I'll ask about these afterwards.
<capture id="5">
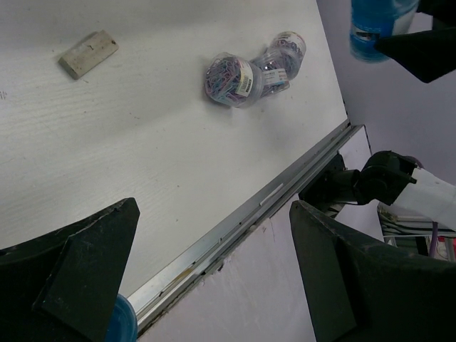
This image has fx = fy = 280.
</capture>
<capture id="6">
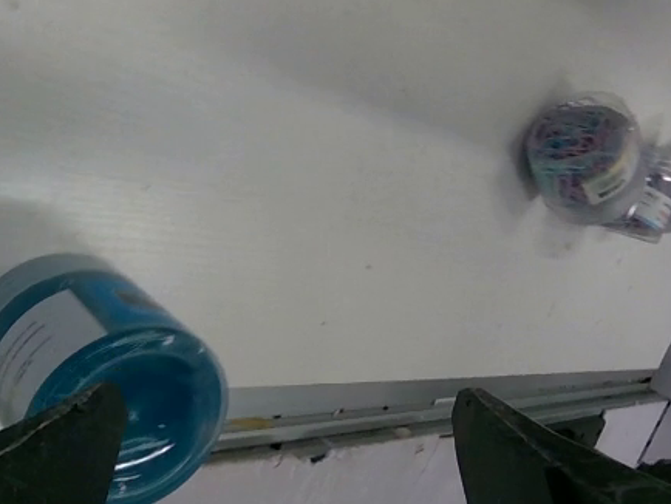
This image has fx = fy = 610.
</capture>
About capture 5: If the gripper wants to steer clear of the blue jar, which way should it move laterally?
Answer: left
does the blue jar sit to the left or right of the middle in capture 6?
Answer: left
